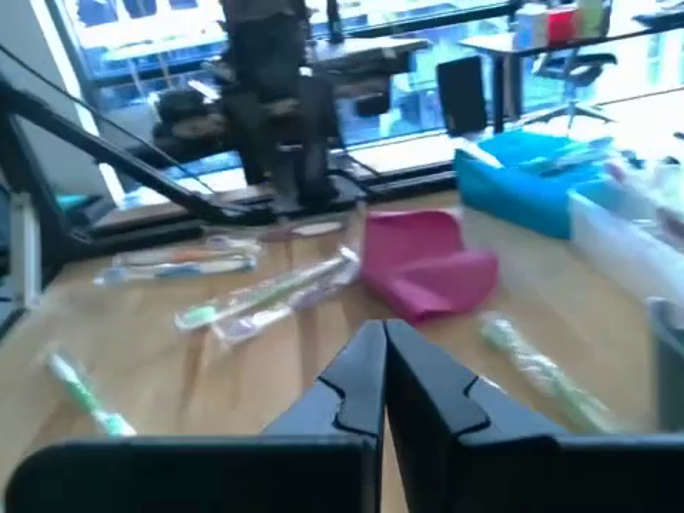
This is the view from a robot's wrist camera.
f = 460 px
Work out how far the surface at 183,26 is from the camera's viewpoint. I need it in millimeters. Around 3095 mm.
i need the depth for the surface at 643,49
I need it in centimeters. Depth: 335.3 cm.
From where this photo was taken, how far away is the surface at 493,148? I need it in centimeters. Its depth is about 62.0 cm.
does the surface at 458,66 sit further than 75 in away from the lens yes
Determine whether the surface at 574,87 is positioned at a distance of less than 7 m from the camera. yes
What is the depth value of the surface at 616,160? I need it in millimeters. It's 430 mm away.
